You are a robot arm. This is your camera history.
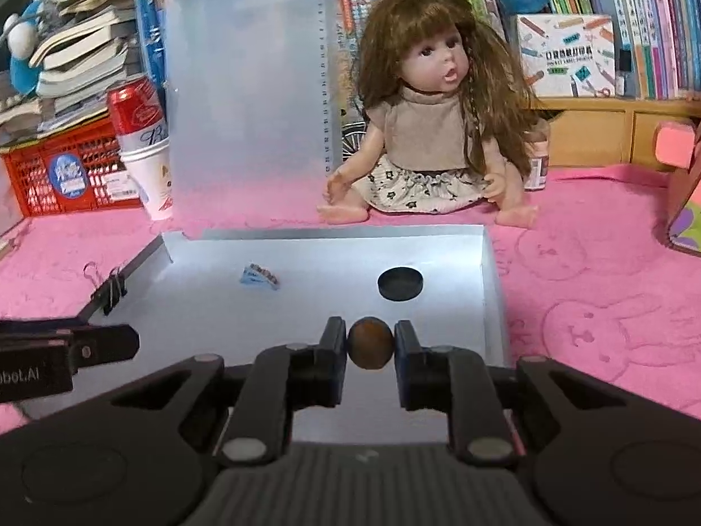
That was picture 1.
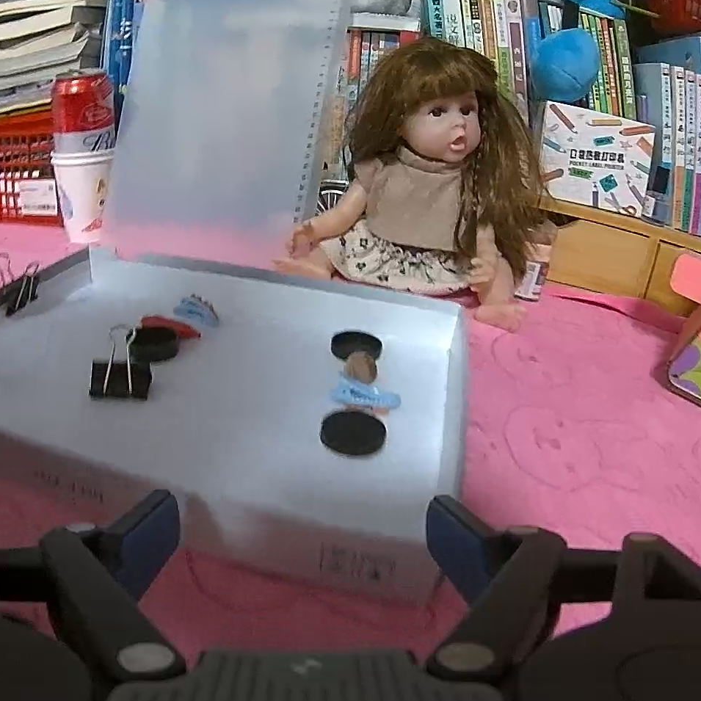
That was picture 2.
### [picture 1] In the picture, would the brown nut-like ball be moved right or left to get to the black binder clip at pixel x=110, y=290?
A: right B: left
B

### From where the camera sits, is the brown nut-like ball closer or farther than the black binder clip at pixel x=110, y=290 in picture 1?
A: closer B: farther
A

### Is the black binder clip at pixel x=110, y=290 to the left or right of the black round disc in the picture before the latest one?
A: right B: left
B

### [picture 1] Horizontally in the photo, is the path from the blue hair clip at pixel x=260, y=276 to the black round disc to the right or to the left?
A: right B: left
A

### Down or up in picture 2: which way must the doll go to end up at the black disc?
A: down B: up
A

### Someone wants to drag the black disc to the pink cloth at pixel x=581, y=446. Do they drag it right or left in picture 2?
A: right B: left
A

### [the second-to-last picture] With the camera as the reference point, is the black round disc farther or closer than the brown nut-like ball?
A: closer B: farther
B

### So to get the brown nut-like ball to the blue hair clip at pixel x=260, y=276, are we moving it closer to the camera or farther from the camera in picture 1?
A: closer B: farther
B

